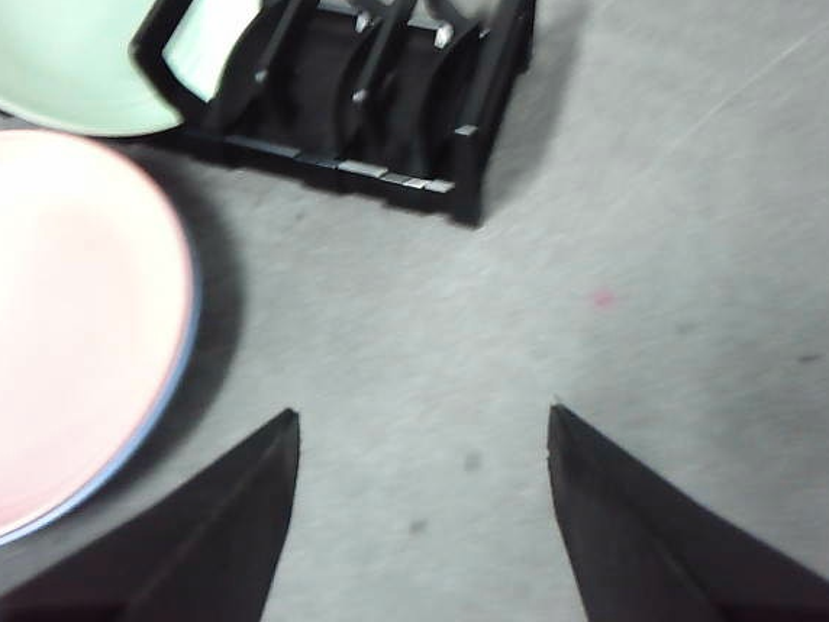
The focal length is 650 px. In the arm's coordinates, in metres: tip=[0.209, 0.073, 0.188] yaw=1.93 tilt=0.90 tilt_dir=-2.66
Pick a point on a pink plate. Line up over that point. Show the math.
Pink plate: pixel (47, 318)
Where the gripper would land: (476, 547)
Offset right in the picture ≈ -0.208 m
Offset up in the picture ≈ 0.104 m
Picture right, in the arm's axes = (cos(yaw), sin(yaw)) = (cos(1.93), sin(1.93)) = (-0.352, 0.936)
Picture up, in the arm's axes = (-sin(yaw), cos(yaw)) = (-0.936, -0.352)
Move = offset right × picture right + offset up × picture up = -0.208 × (-0.352, 0.936) + 0.104 × (-0.936, -0.352) = (-0.024, -0.231) m
Target = tip + move = (0.209, 0.073) + (-0.024, -0.231) = (0.185, -0.158) m
Length of the move = √((-0.024)² + (-0.231)²) = 0.232 m
Already lined up (within 0.02 m)? 0.232 ≥ 0.02, so no
